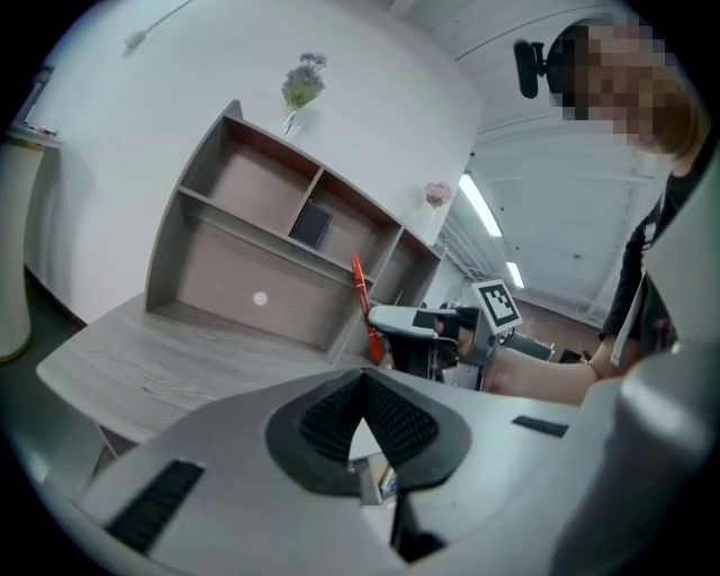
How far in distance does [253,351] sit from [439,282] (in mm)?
5448

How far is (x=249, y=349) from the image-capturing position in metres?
0.394

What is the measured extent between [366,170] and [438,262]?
0.445 metres

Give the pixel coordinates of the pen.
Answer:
(362, 295)

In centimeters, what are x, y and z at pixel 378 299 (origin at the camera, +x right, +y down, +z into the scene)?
(6.2, 5.5, 69.1)

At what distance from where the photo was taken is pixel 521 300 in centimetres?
442.5

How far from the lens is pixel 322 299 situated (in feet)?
1.901

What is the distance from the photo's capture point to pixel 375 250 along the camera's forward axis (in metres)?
0.579

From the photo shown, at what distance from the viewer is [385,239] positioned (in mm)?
552

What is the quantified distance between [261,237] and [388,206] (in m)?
0.465

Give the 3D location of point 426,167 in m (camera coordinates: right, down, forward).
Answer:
(0.289, -0.545, 0.654)

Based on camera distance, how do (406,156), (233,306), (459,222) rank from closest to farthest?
(233,306) → (406,156) → (459,222)

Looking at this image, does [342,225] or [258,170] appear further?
[342,225]

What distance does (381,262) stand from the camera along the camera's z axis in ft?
1.716

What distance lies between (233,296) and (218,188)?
0.319 meters

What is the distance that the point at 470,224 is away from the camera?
3.034 meters

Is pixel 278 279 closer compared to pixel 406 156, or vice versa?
pixel 278 279

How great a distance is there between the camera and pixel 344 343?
523 millimetres
